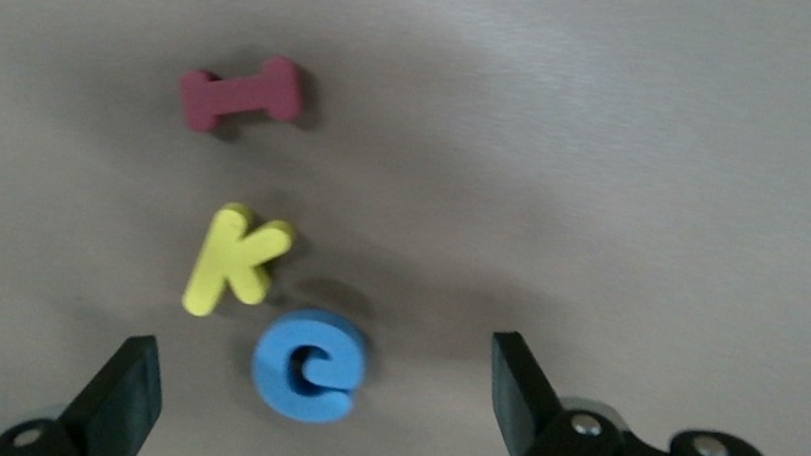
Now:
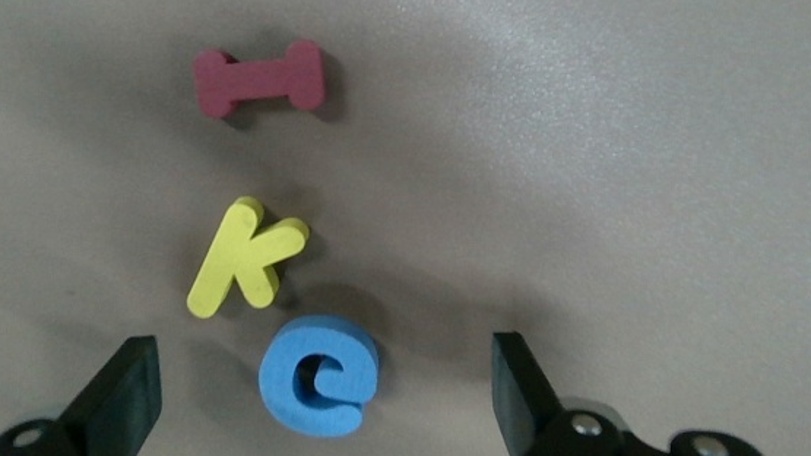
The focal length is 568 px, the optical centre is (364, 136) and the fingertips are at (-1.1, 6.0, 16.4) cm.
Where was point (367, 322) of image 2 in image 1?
[353, 314]
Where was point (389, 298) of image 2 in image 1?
[374, 292]
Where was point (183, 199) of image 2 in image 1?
[175, 205]
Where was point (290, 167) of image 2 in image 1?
[273, 173]
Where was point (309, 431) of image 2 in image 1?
[301, 417]
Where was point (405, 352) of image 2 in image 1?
[391, 340]
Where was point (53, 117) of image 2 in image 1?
[53, 134]
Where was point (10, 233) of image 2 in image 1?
[20, 236]
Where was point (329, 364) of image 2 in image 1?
[318, 354]
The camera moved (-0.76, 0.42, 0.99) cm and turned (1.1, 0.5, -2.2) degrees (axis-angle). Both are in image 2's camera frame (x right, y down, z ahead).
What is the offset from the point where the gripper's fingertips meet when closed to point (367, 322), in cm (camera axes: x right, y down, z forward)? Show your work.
Same point in image 1: (353, 314)
Lens distortion: small
Without the rotation = (353, 314) rotated by (-1.1, -0.5, 2.2) degrees = (341, 325)
Parallax in x = 341 − 367 = -26 px
Pixels from centre = 341 − 364 = -23 px
Depth = (focal length × move right − pixels from centre × move ahead) ÷ parallax = (568 × (-0.76) − (-23) × 0.99) ÷ (-26) = (-431.68 − (-22.77)) ÷ (-26) = -408.91 ÷ (-26) = 15.7 cm
Right of the camera = (x − centre x) × depth ÷ focal length = (367 − 364) × 15.7 ÷ 568 = 0.1 cm
Down from the camera = (y − centre y) × depth ÷ focal length = (322 − 136) × 15.7 ÷ 568 = 5.1 cm
Offset = (right, down, depth) − fingertips = (0.1, 5.1, 15.7) − (-1.1, 6.0, 16.4) = (1.2, -0.9, -0.7) cm
Between the fingers? yes
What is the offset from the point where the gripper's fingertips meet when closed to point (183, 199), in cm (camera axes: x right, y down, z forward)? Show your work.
Same point in image 1: (175, 205)
Lens distortion: small
Without the rotation = (175, 205) rotated by (-1.1, -0.5, 2.2) degrees = (166, 209)
Parallax in x = 166 − 183 = -17 px
Pixels from centre = 166 − 364 = -198 px
Depth = (focal length × move right − pixels from centre × move ahead) ÷ parallax = (568 × (-0.76) − (-198) × 0.99) ÷ (-17) = (-431.68 − (-196.02)) ÷ (-17) = -235.66 ÷ (-17) = 13.9 cm
Right of the camera = (x − centre x) × depth ÷ focal length = (183 − 364) × 13.9 ÷ 568 = -4.4 cm
Down from the camera = (y − centre y) × depth ÷ focal length = (199 − 136) × 13.9 ÷ 568 = 1.5 cm
Offset = (right, down, depth) − fingertips = (-4.4, 1.5, 13.9) − (-1.1, 6.0, 16.4) = (-3.3, -4.5, -2.5) cm
Between the fingers? no
